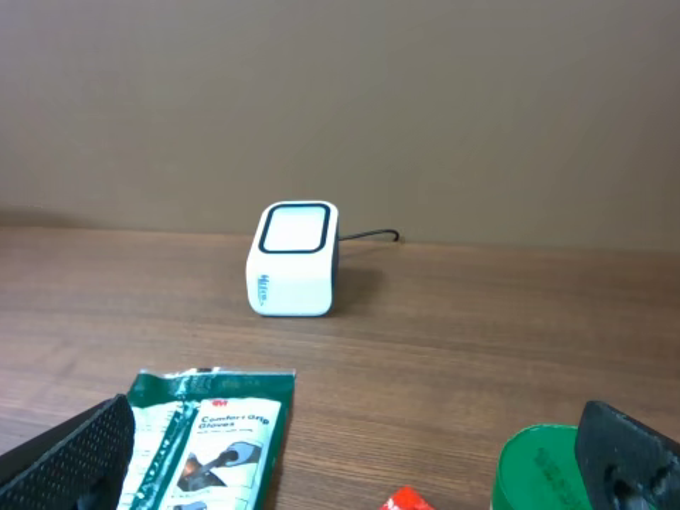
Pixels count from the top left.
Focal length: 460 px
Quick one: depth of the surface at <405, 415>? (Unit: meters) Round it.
0.35 m or so.
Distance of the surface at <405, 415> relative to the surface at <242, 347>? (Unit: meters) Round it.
Roughly 0.17 m.
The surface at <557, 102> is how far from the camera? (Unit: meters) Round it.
It's 0.51 m away.
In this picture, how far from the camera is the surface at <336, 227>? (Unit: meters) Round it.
Close to 0.51 m.
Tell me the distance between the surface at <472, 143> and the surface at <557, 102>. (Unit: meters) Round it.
Straight line: 0.10 m.
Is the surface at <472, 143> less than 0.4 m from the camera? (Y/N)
N
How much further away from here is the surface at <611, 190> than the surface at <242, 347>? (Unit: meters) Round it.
By about 0.09 m.
